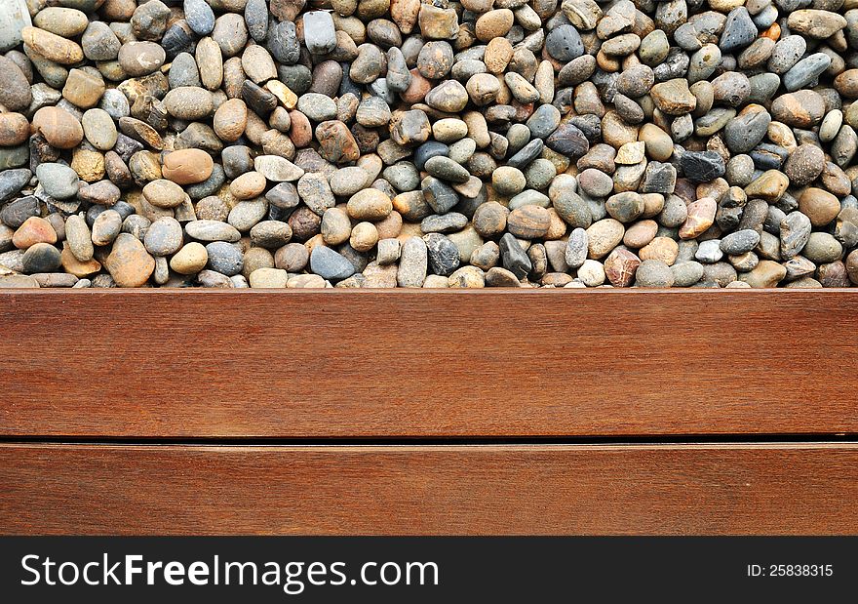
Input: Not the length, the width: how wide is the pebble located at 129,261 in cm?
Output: roughly 3.2 centimeters
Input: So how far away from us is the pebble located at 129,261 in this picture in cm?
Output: roughly 63.4 centimeters
